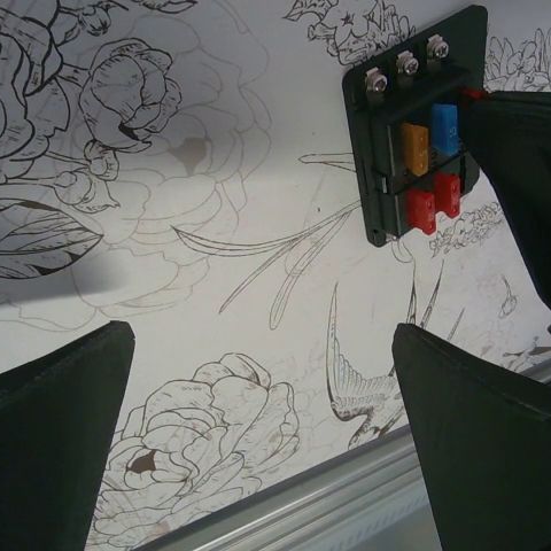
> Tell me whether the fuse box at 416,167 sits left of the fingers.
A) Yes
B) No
B
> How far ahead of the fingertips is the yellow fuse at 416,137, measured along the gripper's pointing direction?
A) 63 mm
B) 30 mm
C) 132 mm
A
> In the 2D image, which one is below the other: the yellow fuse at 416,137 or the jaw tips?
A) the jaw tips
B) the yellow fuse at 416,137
A
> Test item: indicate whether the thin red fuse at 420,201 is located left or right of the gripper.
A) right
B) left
A
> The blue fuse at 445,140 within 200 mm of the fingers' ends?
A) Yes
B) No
A
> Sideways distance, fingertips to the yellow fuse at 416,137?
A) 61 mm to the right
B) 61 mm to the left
A
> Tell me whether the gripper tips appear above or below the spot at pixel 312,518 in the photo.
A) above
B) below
A
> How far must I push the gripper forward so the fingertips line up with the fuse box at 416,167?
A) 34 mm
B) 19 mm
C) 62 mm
C
